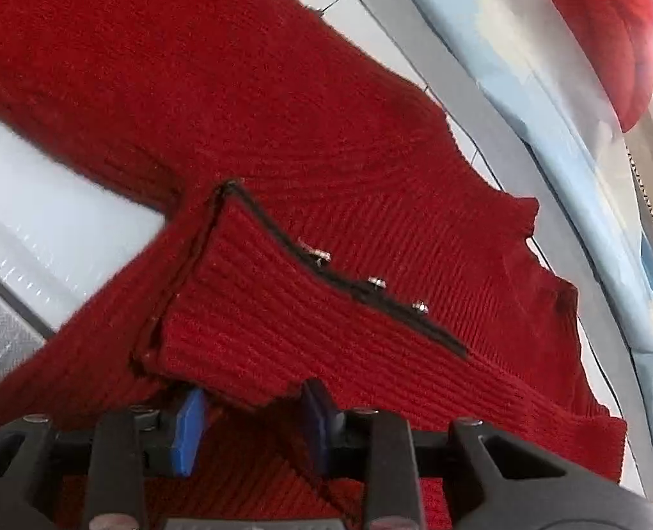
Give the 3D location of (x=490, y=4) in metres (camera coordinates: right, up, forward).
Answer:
(0.213, 0.318, 0.506)

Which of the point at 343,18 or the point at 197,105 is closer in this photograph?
the point at 197,105

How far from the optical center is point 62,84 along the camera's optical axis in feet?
0.506

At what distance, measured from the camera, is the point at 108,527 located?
0.056m

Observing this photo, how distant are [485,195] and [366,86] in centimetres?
12.6

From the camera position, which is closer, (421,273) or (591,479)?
(591,479)

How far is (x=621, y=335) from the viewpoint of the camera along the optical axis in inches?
24.24

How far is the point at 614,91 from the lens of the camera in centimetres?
55.6

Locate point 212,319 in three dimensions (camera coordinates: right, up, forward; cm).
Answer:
(-3.9, -1.9, 16.1)

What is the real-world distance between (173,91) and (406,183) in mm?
145

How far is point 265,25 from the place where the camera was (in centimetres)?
23.6

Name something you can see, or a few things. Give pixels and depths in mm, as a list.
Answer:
- ribbed cuff [268,320]: 179 mm
- dark red knitted sweater [89,58]: 164 mm

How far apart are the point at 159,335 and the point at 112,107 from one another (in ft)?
0.300

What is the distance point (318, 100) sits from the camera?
246 millimetres

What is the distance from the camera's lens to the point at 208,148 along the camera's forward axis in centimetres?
19.1

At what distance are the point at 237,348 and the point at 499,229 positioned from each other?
25.2 centimetres

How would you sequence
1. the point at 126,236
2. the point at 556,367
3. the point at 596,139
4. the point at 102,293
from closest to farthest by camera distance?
the point at 102,293 → the point at 126,236 → the point at 556,367 → the point at 596,139

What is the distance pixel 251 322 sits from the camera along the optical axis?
0.173m
